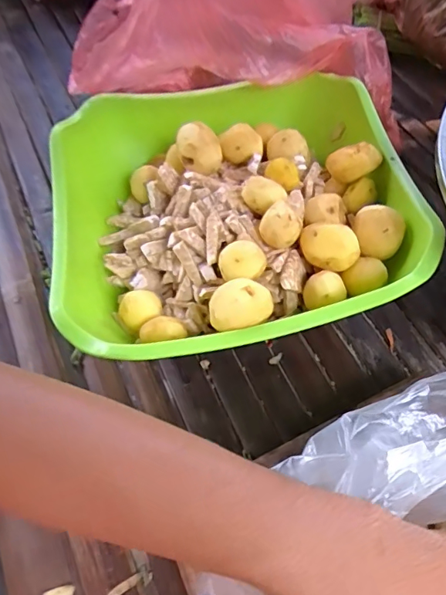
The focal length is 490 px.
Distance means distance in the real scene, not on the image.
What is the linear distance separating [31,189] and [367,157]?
36.8 cm

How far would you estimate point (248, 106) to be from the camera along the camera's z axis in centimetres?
48.9

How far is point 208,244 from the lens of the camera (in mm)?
368

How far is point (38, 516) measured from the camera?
0.223 metres

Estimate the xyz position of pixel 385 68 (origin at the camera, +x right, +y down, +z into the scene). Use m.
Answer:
(0.161, -0.220, 0.487)

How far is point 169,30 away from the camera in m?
0.466

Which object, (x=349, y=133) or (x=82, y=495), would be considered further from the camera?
(x=349, y=133)

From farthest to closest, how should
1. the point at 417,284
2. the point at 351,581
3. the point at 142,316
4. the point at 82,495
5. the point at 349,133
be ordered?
1. the point at 349,133
2. the point at 142,316
3. the point at 417,284
4. the point at 82,495
5. the point at 351,581

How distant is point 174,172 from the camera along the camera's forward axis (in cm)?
43.9

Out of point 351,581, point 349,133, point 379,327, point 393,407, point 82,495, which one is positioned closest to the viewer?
point 351,581

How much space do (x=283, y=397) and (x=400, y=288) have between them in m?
0.131

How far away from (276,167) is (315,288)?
0.355ft

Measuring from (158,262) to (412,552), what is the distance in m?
0.285

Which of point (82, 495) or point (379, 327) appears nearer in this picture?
point (82, 495)

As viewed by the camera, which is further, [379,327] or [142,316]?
[379,327]

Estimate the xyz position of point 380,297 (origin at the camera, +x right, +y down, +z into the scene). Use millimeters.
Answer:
(106, 1, 318)

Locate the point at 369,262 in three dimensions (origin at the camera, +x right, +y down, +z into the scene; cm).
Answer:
(11.2, -2.5, 36.4)

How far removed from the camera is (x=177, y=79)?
0.518 metres

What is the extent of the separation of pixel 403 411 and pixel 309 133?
0.323 meters

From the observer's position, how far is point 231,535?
7.27 inches

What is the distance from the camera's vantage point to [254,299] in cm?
32.9

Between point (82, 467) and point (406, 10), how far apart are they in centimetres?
61.5

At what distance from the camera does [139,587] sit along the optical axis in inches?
12.16
